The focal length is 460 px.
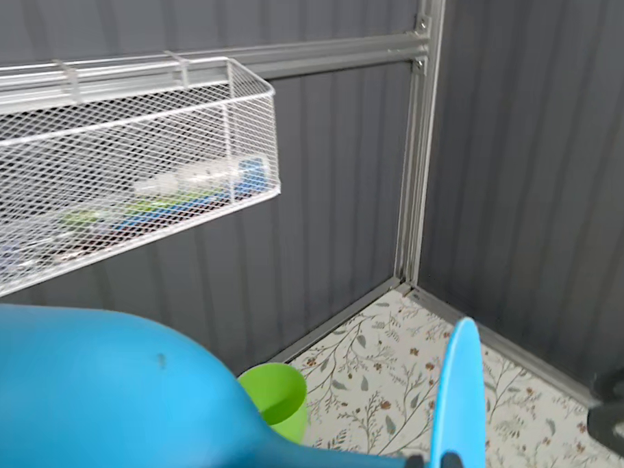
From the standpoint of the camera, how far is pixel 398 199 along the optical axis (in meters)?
0.915

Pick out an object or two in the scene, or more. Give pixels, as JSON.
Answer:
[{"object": "blue wine glass", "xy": [7, 462]}]

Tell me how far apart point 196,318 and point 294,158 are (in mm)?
248

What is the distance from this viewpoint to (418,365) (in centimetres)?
77.2

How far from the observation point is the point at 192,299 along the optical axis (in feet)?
2.255

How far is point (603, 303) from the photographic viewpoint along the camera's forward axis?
2.193 ft

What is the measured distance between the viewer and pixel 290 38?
2.022 ft

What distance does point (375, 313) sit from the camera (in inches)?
34.66

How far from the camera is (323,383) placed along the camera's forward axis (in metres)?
0.758

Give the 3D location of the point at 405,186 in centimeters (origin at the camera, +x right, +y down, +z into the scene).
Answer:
(18.8, -9.0, 90.5)

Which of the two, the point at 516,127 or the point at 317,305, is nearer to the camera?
the point at 516,127

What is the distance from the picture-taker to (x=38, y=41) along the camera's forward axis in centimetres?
46.6

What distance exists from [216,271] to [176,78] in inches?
10.38

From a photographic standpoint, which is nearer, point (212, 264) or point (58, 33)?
point (58, 33)

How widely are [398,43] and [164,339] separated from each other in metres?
0.690

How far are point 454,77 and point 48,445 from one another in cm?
77.7

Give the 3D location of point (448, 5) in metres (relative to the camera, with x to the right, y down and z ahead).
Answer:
(0.225, -0.353, 0.721)

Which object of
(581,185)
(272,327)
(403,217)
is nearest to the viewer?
(581,185)
